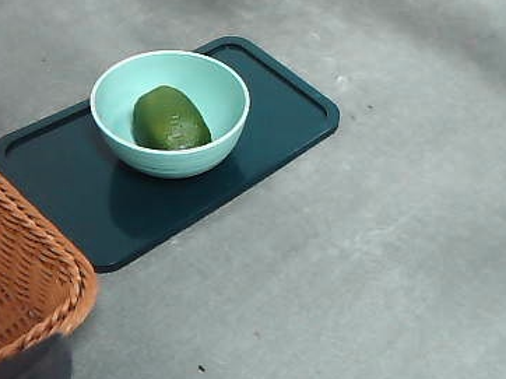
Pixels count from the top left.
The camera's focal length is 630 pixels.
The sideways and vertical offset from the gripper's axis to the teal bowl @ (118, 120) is 16 centimeters to the left and 5 centimeters down.
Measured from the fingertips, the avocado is 40 centimeters away.
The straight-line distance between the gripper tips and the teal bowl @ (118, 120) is 43 centimeters.
